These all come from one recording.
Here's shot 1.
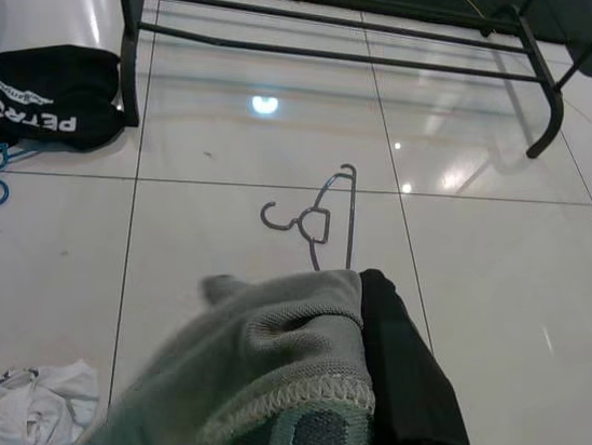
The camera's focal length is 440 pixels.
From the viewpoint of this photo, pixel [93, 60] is 0.887 m away.
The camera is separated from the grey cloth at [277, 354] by 0.076 m.
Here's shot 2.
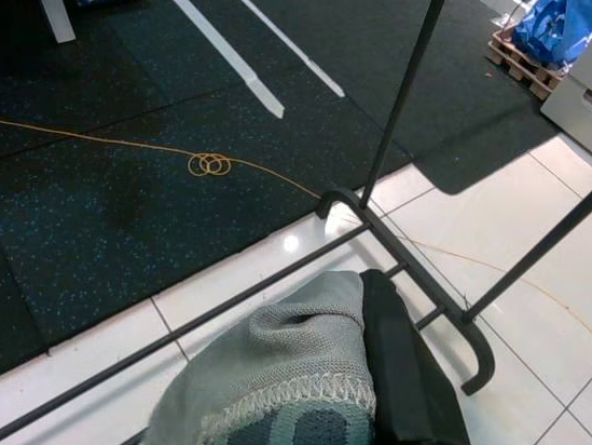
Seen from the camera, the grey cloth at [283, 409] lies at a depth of 0.065 m.
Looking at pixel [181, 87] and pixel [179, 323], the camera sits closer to pixel [179, 323].
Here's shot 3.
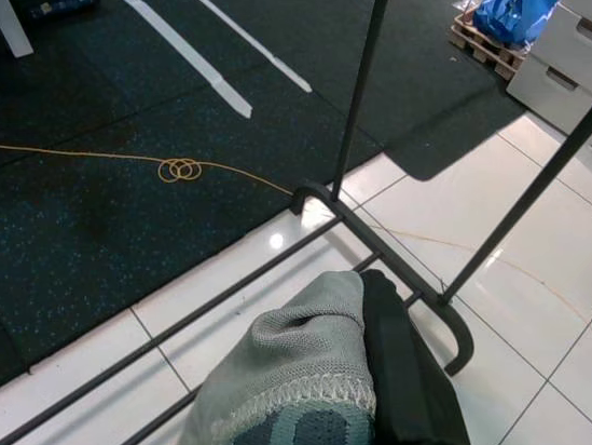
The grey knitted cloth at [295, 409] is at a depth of 0.064 m.
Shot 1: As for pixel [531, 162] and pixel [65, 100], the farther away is pixel [531, 162].
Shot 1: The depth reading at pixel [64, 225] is 0.755 m.
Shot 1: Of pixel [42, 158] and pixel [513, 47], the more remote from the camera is pixel [513, 47].
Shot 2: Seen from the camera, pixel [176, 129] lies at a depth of 1.049 m.
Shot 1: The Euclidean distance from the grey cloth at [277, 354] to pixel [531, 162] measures 1.182 m.
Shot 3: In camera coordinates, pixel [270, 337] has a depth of 0.083 m.
